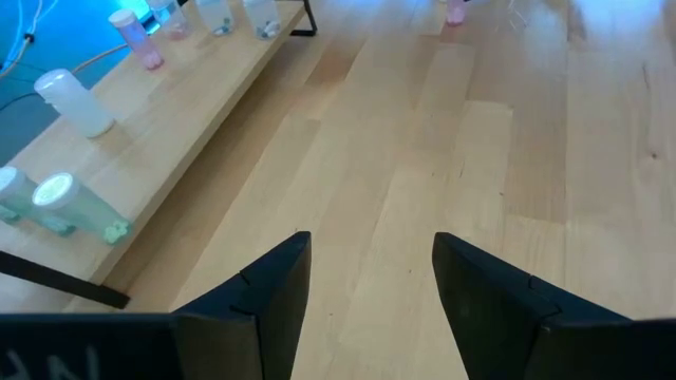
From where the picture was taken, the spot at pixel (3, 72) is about two hundred forty-eight centimetres away.
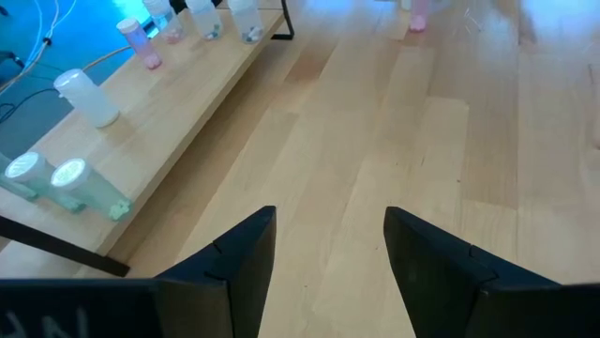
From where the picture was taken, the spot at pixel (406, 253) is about nine centimetres away.
